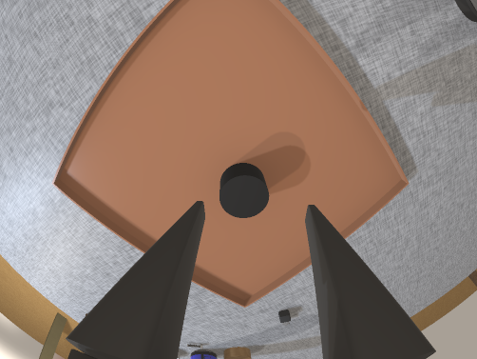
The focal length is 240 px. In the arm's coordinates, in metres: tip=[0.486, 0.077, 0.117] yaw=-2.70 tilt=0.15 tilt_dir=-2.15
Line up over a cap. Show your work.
Cap: pixel (243, 190)
Where the gripper would land: (244, 153)
Error right in the picture ≈ -0.002 m
Error up in the picture ≈ -0.022 m
Picture right, in the arm's axes = (cos(yaw), sin(yaw)) = (cos(-2.70), sin(-2.70)) = (-0.904, -0.427)
Picture up, in the arm's axes = (-sin(yaw), cos(yaw)) = (0.427, -0.904)
Move = error right * picture right + error up * picture up = -0.002 * (-0.904, -0.427) + (-0.022) * (0.427, -0.904) = (-0.008, 0.021) m
New position = tip + move = (0.486, 0.077) + (-0.008, 0.021) = (0.478, 0.098) m
Distance to move = sqrt((-0.008)^2 + 0.021^2) = 0.022 m
Lined up before the move (within 0.02 m)? 0.022 >= 0.02, so no
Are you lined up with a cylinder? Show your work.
Cylinder: pixel (237, 355)
Where the gripper would land: (244, 153)
Error right in the picture ≈ -0.017 m
Error up in the picture ≈ -0.385 m
Picture right, in the arm's axes = (cos(yaw), sin(yaw)) = (cos(-2.70), sin(-2.70)) = (-0.904, -0.427)
Picture up, in the arm's axes = (-sin(yaw), cos(yaw)) = (0.427, -0.904)
Move = error right * picture right + error up * picture up = -0.017 * (-0.904, -0.427) + (-0.385) * (0.427, -0.904) = (-0.149, 0.355) m
New position = tip + move = (0.486, 0.077) + (-0.149, 0.355) = (0.337, 0.432) m
Distance to move = sqrt((-0.149)^2 + 0.355^2) = 0.385 m
Lined up (within 0.02 m)? 0.385 >= 0.02, so no
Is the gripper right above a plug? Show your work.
Plug: pixel (284, 317)
Where the gripper would land: (244, 153)
Error right in the picture ≈ 0.059 m
Error up in the picture ≈ -0.256 m
Picture right, in the arm's axes = (cos(yaw), sin(yaw)) = (cos(-2.70), sin(-2.70)) = (-0.904, -0.427)
Picture up, in the arm's axes = (-sin(yaw), cos(yaw)) = (0.427, -0.904)
Move = error right * picture right + error up * picture up = 0.059 * (-0.904, -0.427) + (-0.256) * (0.427, -0.904) = (-0.163, 0.206) m
New position = tip + move = (0.486, 0.077) + (-0.163, 0.206) = (0.323, 0.283) m
Distance to move = sqrt((-0.163)^2 + 0.206^2) = 0.263 m
Lined up (within 0.02 m)? 0.263 >= 0.02, so no
